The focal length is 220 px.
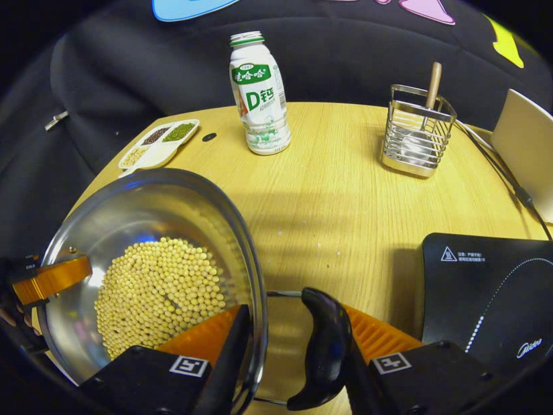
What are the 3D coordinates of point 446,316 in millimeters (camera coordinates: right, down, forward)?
(105, 76, 85)

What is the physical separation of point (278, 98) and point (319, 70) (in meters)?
0.327

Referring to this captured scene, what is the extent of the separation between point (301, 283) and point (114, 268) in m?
0.212

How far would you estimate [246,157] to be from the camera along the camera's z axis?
305mm

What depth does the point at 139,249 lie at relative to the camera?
203mm

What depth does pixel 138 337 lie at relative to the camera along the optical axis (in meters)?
0.139

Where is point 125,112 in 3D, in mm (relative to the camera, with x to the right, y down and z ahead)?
(-511, -367, 521)

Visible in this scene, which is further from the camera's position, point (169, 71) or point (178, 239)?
point (169, 71)

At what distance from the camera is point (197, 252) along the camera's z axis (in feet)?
0.629

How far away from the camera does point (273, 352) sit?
0.132 metres

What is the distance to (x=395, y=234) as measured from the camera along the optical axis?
7.26 inches

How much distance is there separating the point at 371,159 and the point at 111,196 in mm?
318

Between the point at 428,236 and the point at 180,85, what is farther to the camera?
the point at 180,85

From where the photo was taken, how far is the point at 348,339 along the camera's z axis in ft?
0.262

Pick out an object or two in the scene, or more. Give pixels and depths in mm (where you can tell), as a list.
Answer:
- cable (501, 169)
- white drink bottle (260, 95): 229 mm
- steel pot (145, 210): 195 mm
- wooden table (340, 196): 227 mm
- tilted white board (541, 151)
- black induction cooktop (497, 290)

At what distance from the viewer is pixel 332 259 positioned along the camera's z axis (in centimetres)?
18.0

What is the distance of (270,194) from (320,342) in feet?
0.620

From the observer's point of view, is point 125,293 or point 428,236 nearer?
point 428,236
